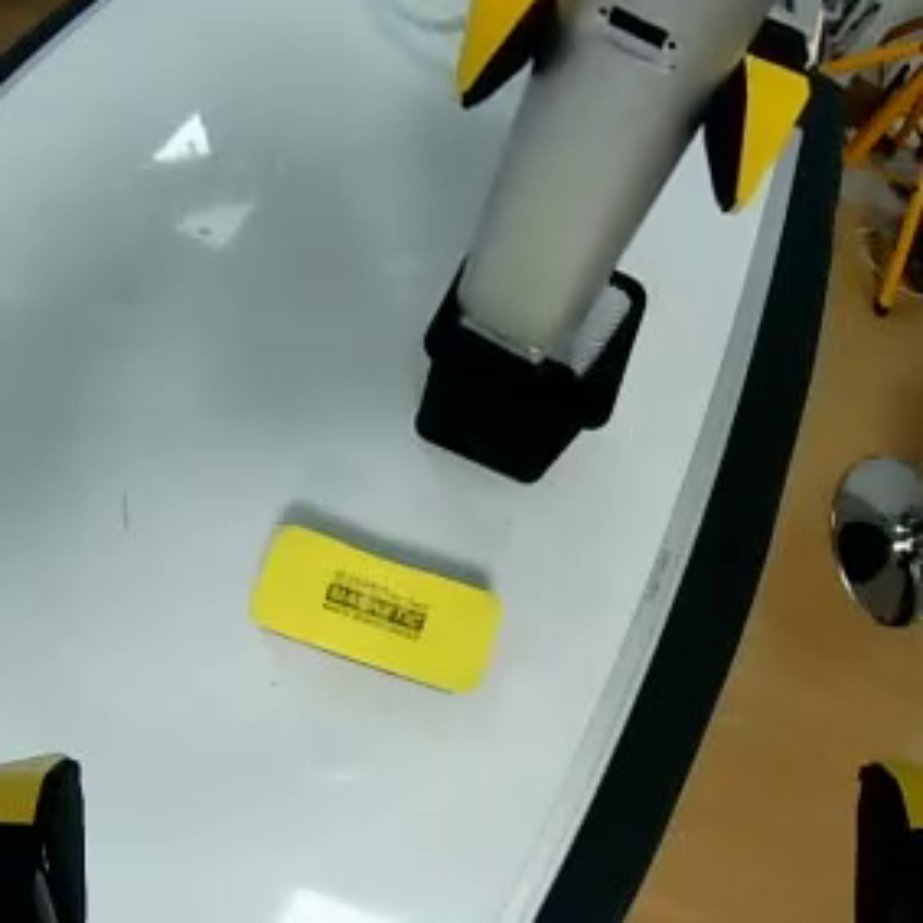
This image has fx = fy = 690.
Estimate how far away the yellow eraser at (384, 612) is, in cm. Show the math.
Physical size ≈ 10.8 cm
Edges: (261, 570), (486, 648)
Size in the image = √((486 - 261)² + (648 - 570)²) = 238 px
Distance from the camera = focal length × physical size / size in the image = 690 × 10.8 / 238 = 31.3 cm
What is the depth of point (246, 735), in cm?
30.0
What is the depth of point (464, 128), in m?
0.43
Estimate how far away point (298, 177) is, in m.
0.39
